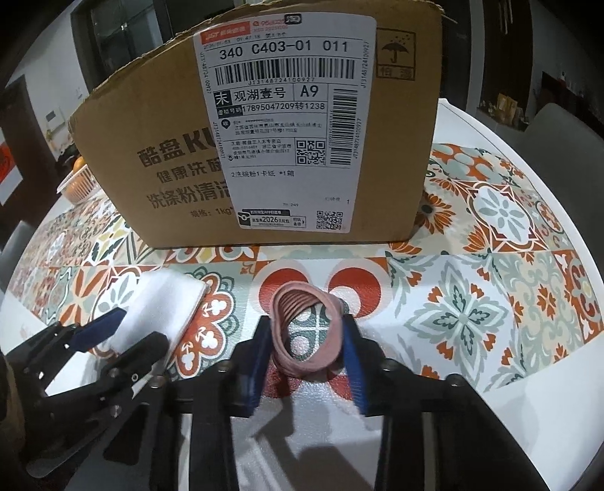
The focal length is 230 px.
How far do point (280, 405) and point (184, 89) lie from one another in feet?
0.534

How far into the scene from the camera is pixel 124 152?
0.100m

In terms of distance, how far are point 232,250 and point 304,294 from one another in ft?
0.242

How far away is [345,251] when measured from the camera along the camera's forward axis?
0.520ft

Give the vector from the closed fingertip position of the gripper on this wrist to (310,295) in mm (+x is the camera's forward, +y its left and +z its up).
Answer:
(4, -2, 16)

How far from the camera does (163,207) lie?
140 millimetres

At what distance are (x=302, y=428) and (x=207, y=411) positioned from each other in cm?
6.5

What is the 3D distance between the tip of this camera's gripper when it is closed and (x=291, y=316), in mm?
10

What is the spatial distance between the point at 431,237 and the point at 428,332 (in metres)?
0.075

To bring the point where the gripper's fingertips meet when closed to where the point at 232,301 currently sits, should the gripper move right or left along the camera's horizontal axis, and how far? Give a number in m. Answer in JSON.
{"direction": "left", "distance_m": 0.049}

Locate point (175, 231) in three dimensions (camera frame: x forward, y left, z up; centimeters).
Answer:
(16.3, 10.3, 2.2)

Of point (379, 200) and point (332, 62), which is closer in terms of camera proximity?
point (332, 62)

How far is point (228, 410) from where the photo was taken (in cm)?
6.0

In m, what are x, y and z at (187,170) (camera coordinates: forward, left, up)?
(0.115, 0.068, 0.052)

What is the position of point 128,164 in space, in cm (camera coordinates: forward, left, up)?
(10.8, 11.3, 6.1)

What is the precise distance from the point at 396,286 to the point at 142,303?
18.4 cm

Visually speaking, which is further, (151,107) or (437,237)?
(437,237)

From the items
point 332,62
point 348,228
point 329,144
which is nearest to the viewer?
point 332,62

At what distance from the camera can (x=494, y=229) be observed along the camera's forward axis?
15.1cm

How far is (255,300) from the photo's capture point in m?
0.145

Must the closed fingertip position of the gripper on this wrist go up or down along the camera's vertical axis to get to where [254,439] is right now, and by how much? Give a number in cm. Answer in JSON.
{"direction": "down", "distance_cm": 5.7}

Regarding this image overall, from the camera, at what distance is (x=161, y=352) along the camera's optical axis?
118 millimetres

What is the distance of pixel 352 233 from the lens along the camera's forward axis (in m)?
0.150

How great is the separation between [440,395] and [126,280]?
9.68 inches

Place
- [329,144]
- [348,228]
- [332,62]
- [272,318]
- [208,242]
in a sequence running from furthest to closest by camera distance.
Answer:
1. [208,242]
2. [348,228]
3. [272,318]
4. [329,144]
5. [332,62]

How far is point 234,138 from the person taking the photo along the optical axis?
0.099 metres

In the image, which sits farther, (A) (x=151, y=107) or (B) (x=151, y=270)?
(B) (x=151, y=270)
